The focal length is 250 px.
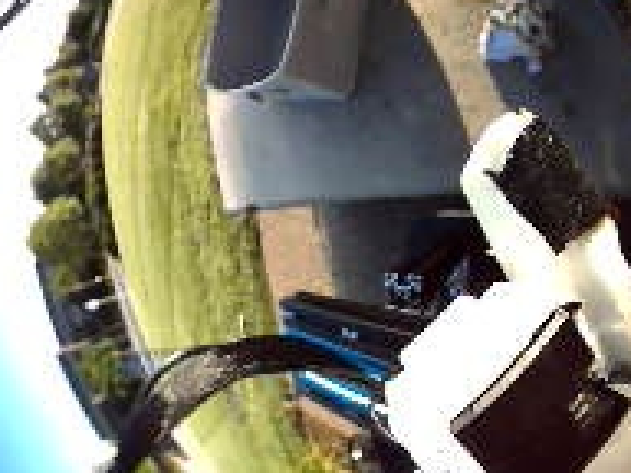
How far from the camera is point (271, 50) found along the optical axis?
1.601 ft

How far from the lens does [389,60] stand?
1.175 ft

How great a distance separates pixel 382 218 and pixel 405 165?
63.7 cm

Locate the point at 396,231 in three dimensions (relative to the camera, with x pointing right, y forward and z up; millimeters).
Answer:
(323, 986, 24)

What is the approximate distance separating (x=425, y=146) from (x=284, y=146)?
1.029 feet

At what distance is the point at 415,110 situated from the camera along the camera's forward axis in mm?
357

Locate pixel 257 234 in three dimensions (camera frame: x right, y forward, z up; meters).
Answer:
(-0.380, 1.632, 0.015)

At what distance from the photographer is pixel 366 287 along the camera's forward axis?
112.6cm

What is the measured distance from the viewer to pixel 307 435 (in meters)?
1.722

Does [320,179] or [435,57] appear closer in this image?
[435,57]

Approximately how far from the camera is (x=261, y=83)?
33.6cm

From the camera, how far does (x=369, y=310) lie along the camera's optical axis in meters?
0.300

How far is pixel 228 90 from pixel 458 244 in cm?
48.5

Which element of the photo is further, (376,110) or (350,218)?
(350,218)

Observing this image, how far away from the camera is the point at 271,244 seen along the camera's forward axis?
155.1 centimetres

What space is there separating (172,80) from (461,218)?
291.0 centimetres
